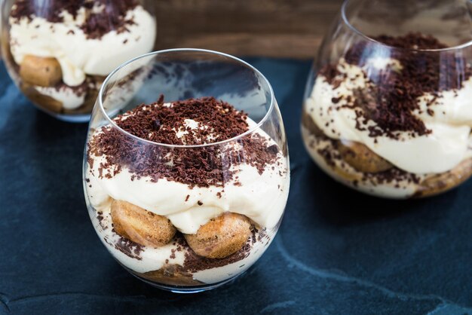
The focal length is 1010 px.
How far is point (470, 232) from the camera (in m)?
0.529
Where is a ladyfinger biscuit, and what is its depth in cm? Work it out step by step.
Location: (220, 236)
Opposite edges: (190, 247), (250, 224)
Size in pixels = √((250 − 190)² + (247 − 224)²) = 64 px
Actual size ≈ 2.7 cm
Distance = focal length × actual size ÷ size in pixels = 1010 × 2.7 ÷ 64 = 42.6 cm
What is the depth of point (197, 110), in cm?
45.9
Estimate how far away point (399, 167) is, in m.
0.513
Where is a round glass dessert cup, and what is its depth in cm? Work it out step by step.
Location: (185, 169)
Opposite edges: (185, 49), (185, 291)
Size in pixels = 291 − 49 = 242 px
Actual size ≈ 10.5 cm
Distance = focal length × actual size ÷ size in pixels = 1010 × 10.5 ÷ 242 = 43.8 cm
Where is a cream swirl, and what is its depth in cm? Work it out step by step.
Location: (198, 199)
Opposite edges: (88, 193), (287, 193)
Size in pixels = 287 − 88 = 199 px
Actual size ≈ 8.3 cm
Distance = focal length × actual size ÷ size in pixels = 1010 × 8.3 ÷ 199 = 42.1 cm
